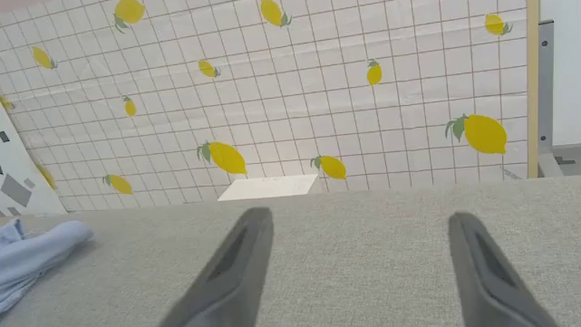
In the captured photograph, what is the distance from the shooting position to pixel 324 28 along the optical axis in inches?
31.46

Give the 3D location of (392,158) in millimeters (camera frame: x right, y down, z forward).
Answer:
(203, -8, 867)

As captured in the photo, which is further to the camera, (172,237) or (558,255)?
(172,237)

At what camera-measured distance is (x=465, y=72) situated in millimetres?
748

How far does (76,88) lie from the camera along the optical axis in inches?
41.00

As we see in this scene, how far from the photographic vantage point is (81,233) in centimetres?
43.1

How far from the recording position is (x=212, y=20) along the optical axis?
0.864 metres

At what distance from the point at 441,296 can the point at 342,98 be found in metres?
0.619

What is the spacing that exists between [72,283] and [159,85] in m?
0.640

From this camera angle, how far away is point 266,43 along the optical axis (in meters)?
0.849

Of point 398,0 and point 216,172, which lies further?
point 216,172

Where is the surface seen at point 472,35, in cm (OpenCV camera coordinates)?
(30.2, -21.2, 71.8)

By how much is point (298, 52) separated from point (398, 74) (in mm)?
188

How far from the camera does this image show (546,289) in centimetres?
24.8

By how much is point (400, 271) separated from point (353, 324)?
5.5cm

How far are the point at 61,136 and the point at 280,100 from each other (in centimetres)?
57.4

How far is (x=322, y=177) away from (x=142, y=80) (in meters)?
0.425

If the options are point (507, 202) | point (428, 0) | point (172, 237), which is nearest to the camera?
point (507, 202)

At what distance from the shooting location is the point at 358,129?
0.865 m

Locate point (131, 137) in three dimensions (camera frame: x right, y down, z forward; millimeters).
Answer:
(-353, -57, 1056)

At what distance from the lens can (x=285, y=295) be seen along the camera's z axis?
297 mm

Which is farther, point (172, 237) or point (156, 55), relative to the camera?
point (156, 55)

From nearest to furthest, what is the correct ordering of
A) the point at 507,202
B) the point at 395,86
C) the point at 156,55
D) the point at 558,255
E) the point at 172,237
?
1. the point at 558,255
2. the point at 507,202
3. the point at 172,237
4. the point at 395,86
5. the point at 156,55
